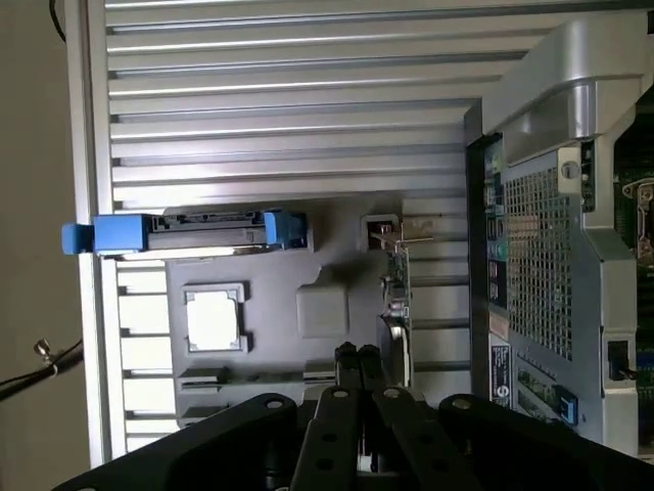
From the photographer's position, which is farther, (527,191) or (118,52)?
(118,52)

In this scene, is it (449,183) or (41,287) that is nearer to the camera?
(449,183)

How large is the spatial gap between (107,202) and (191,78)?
5.47 inches

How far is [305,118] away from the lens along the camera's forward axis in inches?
14.33

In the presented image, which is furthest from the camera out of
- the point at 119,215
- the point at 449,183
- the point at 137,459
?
the point at 449,183

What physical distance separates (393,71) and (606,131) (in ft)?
0.677

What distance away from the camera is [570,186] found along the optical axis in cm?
20.8

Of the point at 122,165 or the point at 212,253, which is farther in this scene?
the point at 122,165

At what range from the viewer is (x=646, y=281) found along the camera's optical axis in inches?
13.25

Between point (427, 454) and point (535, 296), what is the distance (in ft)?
0.710

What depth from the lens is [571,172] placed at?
20.8 centimetres

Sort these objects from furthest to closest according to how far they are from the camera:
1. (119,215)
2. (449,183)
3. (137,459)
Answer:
(449,183) → (119,215) → (137,459)

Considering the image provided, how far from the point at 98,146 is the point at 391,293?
0.300 m

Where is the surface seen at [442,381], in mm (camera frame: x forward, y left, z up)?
(365, -106, -119)

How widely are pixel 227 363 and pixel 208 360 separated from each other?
0.017 metres

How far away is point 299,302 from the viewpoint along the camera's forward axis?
22.5 centimetres

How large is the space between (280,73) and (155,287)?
0.754 ft

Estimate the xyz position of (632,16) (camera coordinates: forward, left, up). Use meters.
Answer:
(0.189, -0.145, 0.110)

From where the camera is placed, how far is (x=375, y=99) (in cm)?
36.0

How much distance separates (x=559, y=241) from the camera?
0.230 meters

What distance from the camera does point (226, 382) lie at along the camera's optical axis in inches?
14.18

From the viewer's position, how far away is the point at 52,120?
1188 mm

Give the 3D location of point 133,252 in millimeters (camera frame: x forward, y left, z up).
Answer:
(214, 103, -1)
